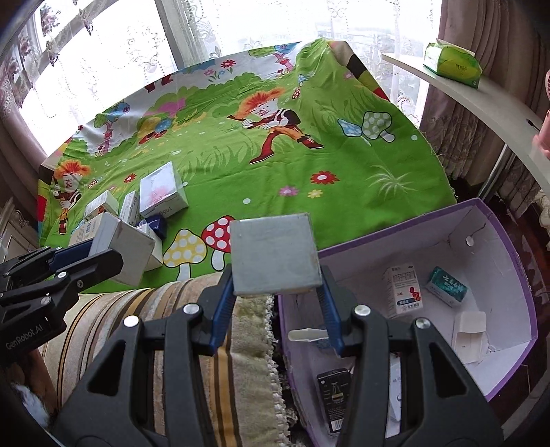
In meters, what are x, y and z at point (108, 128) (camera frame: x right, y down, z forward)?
(-0.565, -0.282, 0.491)

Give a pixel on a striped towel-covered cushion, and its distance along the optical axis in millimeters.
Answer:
(250,367), 117 millimeters

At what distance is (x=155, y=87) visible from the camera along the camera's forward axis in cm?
50.2

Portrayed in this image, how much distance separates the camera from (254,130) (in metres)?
0.390

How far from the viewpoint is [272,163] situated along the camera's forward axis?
1.025ft

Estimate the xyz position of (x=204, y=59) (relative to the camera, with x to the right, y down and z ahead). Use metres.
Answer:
(-0.236, -0.490, 0.510)

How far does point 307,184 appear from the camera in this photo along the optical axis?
0.273 meters

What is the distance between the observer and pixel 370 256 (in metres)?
0.239

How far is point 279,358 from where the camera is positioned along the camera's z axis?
15.0 cm

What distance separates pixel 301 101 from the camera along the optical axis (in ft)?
1.231

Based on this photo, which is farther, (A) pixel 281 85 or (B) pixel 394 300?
(A) pixel 281 85

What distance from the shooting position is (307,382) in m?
0.175

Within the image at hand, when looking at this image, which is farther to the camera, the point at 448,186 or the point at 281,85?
the point at 281,85

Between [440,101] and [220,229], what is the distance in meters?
0.924

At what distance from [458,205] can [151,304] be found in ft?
1.171

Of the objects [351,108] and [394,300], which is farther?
[351,108]

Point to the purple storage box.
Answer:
[508,248]

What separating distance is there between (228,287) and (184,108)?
1.895ft

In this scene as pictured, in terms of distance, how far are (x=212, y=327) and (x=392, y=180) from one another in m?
0.255
